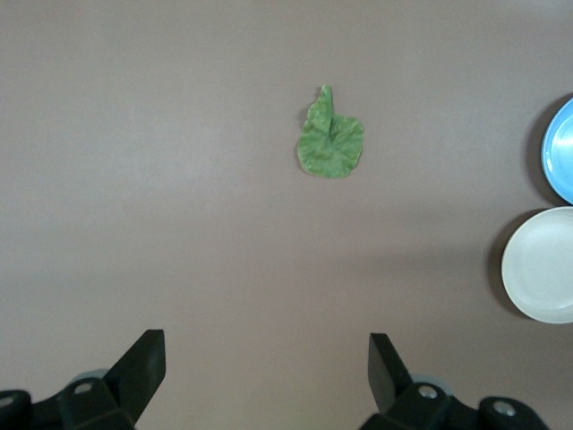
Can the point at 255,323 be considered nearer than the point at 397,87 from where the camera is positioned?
No

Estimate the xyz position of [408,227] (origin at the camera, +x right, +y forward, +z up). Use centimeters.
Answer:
(20.5, 59.4, -1.6)

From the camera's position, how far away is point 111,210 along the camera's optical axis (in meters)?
0.601

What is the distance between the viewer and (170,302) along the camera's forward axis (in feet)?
2.028

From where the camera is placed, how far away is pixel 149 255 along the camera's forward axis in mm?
609

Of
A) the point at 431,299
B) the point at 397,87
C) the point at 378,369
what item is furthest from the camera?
the point at 431,299

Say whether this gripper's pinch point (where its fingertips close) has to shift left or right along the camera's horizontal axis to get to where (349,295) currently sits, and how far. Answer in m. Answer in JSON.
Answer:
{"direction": "right", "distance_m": 0.116}

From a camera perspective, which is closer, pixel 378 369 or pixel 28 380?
pixel 378 369

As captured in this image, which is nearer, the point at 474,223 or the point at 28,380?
the point at 474,223

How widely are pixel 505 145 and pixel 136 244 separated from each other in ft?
2.137

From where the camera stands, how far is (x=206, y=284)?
2.011ft

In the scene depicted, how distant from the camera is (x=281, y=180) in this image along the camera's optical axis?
589 mm

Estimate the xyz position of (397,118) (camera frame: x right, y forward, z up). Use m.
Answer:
(0.180, 0.574, 0.166)

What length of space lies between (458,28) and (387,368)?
2.008ft

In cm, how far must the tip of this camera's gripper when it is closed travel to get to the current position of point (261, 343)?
48.9

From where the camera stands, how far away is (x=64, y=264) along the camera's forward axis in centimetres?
61.4

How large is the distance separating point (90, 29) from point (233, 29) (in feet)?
0.771

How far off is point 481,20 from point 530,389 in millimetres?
644

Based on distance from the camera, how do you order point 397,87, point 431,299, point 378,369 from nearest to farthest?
1. point 378,369
2. point 397,87
3. point 431,299

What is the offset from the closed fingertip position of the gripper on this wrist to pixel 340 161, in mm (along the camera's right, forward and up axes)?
(96, 412, 157)

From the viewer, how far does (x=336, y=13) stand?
1.825ft

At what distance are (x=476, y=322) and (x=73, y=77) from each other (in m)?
0.811

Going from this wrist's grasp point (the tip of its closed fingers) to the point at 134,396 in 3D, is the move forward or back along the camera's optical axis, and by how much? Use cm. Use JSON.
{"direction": "back", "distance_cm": 4.1}

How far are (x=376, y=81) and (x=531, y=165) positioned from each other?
11.65 inches

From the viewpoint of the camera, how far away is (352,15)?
1.825 feet

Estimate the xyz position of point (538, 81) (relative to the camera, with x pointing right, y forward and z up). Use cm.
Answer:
(40.7, 56.2, 22.4)

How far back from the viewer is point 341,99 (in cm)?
57.2
